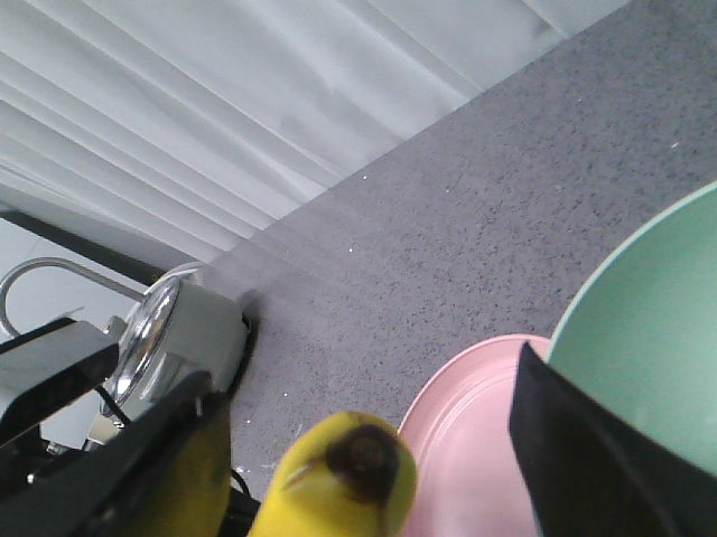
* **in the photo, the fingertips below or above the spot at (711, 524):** above
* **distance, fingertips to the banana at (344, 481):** 1.9 cm
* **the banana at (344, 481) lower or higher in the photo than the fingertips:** lower
